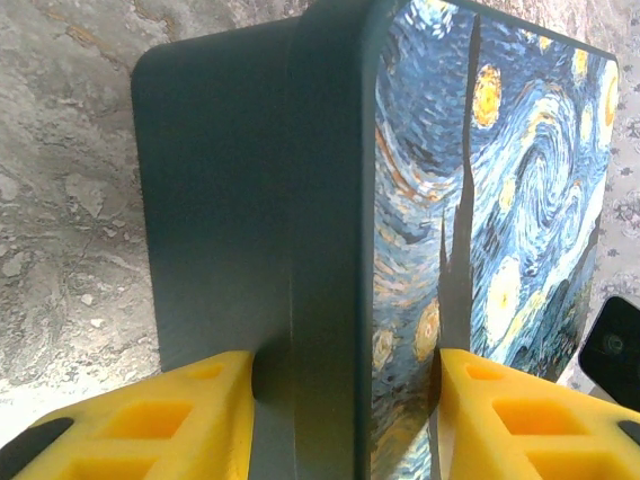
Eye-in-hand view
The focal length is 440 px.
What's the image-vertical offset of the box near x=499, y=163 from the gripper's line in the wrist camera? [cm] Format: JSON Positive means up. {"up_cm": 3.9}
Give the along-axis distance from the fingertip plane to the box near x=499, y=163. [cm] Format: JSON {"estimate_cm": 2.4}
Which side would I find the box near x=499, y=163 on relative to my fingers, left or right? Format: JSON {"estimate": "right"}
